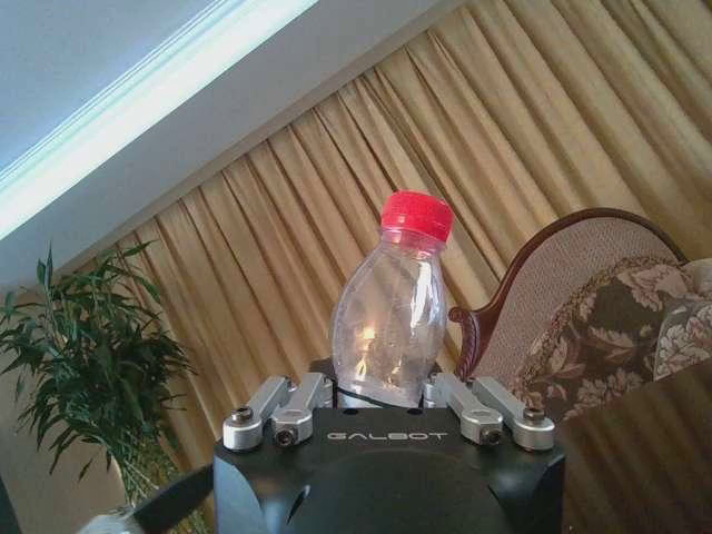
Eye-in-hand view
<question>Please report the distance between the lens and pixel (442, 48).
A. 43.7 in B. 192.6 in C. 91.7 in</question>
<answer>C</answer>
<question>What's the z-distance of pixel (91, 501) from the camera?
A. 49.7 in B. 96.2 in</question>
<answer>B</answer>
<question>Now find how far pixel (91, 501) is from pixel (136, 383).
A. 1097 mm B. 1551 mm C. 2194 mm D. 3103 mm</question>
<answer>A</answer>
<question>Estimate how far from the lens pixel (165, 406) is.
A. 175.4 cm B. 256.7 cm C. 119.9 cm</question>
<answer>B</answer>
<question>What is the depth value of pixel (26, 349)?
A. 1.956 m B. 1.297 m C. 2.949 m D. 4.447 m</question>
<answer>A</answer>
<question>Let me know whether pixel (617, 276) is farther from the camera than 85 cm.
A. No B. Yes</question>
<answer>B</answer>
